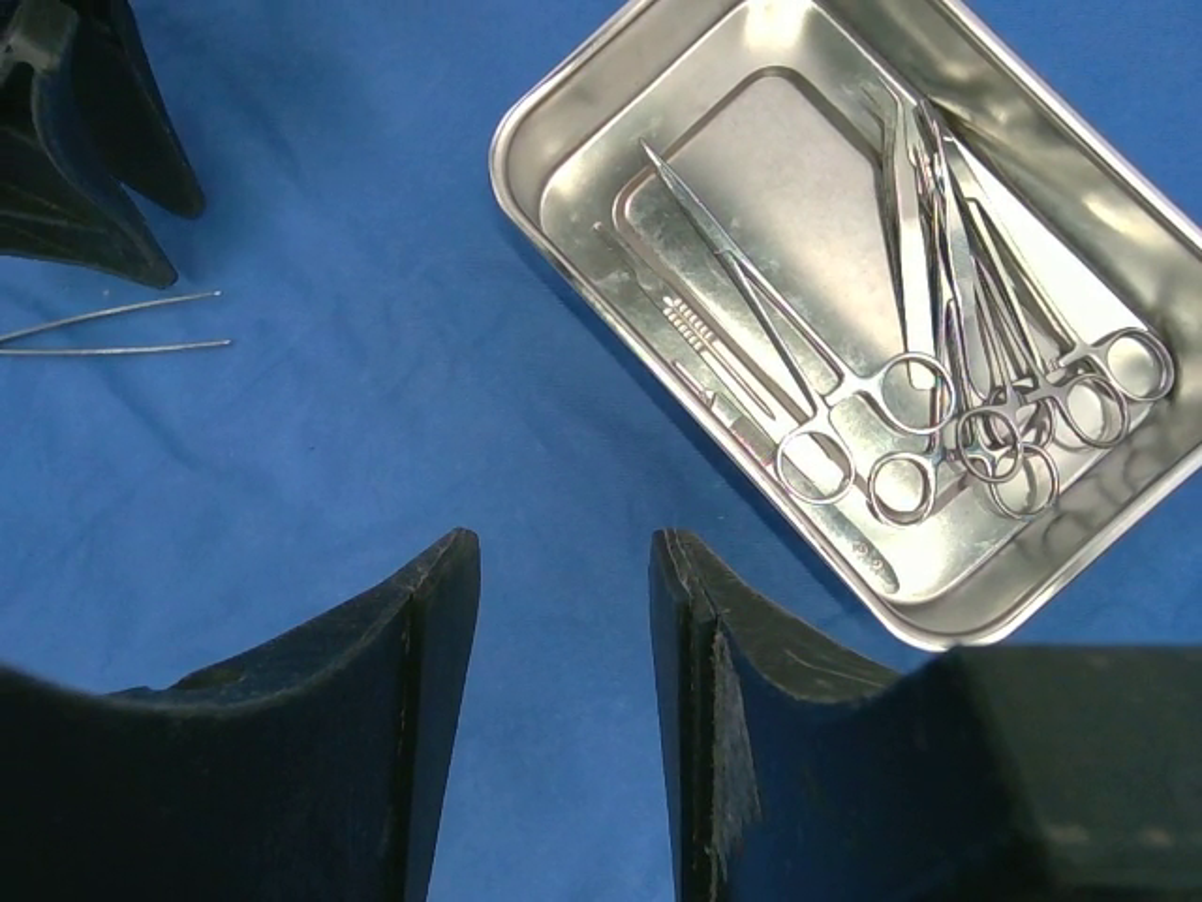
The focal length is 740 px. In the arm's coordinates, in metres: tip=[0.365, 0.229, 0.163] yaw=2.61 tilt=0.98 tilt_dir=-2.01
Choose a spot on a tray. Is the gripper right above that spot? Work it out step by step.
Tray: pixel (744, 93)
Spot straight below the gripper: (615, 536)
Gap right in the picture ≈ 0.052 m
Gap up in the picture ≈ 0.174 m
Picture right, in the arm's axes = (cos(yaw), sin(yaw)) = (cos(2.61), sin(2.61)) = (-0.862, 0.507)
Picture up, in the arm's axes = (-sin(yaw), cos(yaw)) = (-0.507, -0.862)
Move = gap right × picture right + gap up × picture up = 0.052 × (-0.862, 0.507) + 0.174 × (-0.507, -0.862) = (-0.133, -0.124) m
New position = tip + move = (0.365, 0.229) + (-0.133, -0.124) = (0.232, 0.105) m
Length of the move = √((-0.133)² + (-0.124)²) = 0.182 m
Lined up (within 0.02 m)? 0.182 ≥ 0.02, so no
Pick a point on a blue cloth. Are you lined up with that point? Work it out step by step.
Blue cloth: pixel (416, 386)
Spot straight below the gripper: (615, 536)
Gap right in the picture ≈ -0.080 m
Gap up in the picture ≈ 0.059 m
Picture right, in the arm's axes = (cos(yaw), sin(yaw)) = (cos(2.61), sin(2.61)) = (-0.862, 0.507)
Picture up, in the arm's axes = (-sin(yaw), cos(yaw)) = (-0.507, -0.862)
Move = gap right × picture right + gap up × picture up = -0.080 × (-0.862, 0.507) + 0.059 × (-0.507, -0.862) = (0.039, -0.091) m
New position = tip + move = (0.365, 0.229) + (0.039, -0.091) = (0.404, 0.138) m
Length of the move = √(0.039² + (-0.091)²) = 0.099 m
Lined up (within 0.02 m)? 0.099 ≥ 0.02, so no
